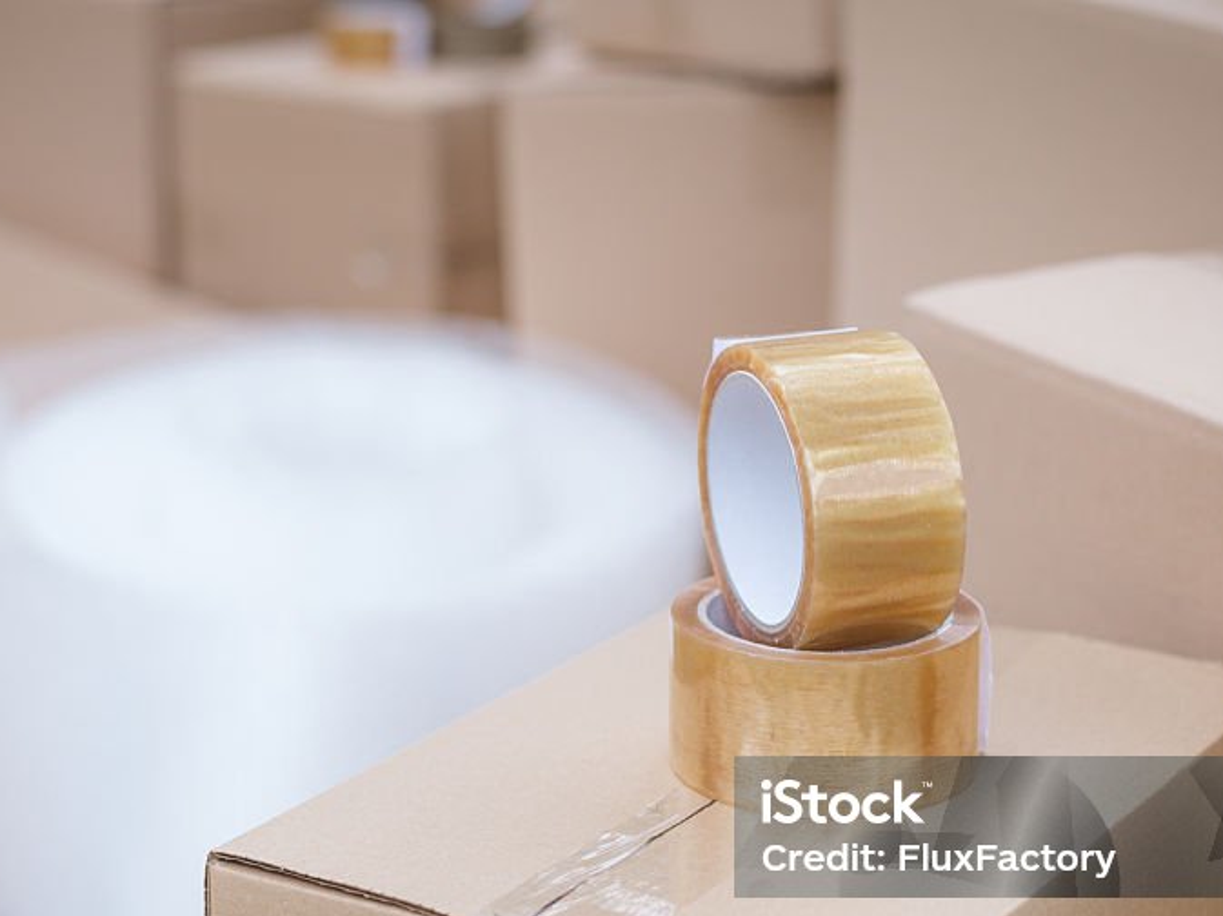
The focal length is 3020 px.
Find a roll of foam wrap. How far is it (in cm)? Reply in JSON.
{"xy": [257, 598], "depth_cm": 133.3}
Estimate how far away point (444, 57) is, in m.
1.937
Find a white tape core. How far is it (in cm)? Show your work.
Pixel: (755, 498)
Opposite edges: (736, 371), (773, 627)
Size in pixels = √((773 - 736)² + (627 - 371)²) = 259 px
True size ≈ 8.0 cm
Distance from the camera = focal length × true size / size in pixels = 3020 × 8.0 / 259 = 93.3 cm
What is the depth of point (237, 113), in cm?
186.8
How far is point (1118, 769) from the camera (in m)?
0.932
